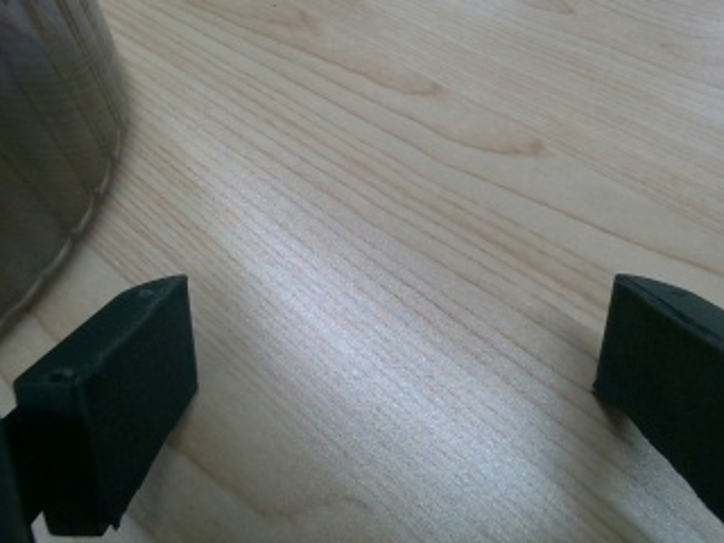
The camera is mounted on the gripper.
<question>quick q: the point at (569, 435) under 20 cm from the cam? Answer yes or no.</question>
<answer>yes</answer>
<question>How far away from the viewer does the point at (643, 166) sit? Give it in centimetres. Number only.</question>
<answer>12.6</answer>
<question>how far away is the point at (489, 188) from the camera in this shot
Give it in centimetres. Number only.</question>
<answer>12.2</answer>
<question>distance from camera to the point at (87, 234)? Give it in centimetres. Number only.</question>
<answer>11.6</answer>
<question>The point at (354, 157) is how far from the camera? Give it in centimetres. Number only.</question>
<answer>12.7</answer>
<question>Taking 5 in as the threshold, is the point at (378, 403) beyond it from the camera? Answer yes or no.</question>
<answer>no</answer>
